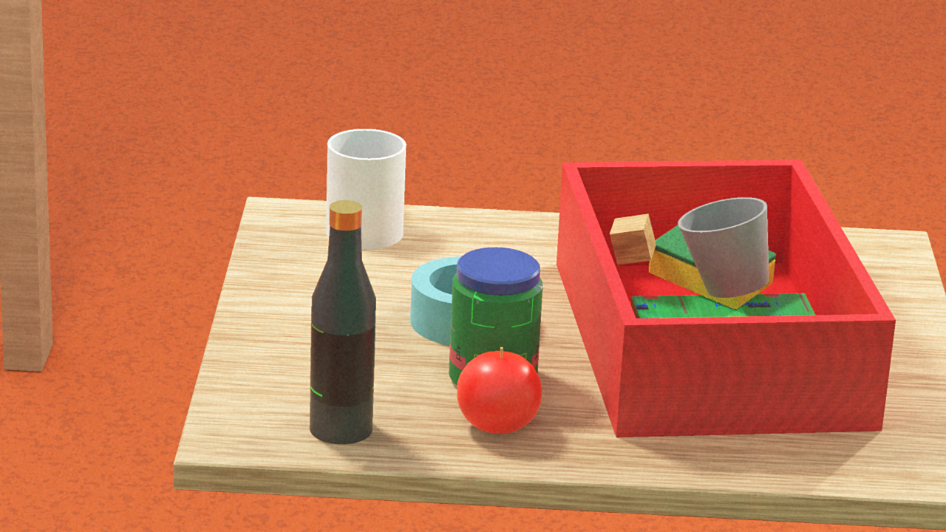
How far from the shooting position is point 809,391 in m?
2.447

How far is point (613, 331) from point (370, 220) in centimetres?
43.0

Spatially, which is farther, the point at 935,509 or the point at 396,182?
the point at 396,182

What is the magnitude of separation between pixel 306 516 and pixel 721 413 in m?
1.322

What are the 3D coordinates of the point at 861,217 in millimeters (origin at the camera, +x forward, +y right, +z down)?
(4678, 706, -88)

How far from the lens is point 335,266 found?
7.704 ft

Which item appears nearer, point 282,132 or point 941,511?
point 941,511

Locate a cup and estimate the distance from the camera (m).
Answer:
(729, 245), 2.501 m

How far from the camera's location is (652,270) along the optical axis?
2.649 meters

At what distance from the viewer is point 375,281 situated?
2726 millimetres

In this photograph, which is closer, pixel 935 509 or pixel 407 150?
pixel 935 509

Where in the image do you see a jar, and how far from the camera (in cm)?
(495,307), 245.5 cm

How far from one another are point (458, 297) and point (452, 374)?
87 mm

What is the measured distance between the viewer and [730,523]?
145.38 inches

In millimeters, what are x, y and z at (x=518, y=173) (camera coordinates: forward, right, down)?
(4796, 85, -173)

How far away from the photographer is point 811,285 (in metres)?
2.677

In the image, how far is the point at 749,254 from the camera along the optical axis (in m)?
2.510

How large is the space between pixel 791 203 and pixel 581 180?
0.238m

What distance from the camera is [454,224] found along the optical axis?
2864 millimetres
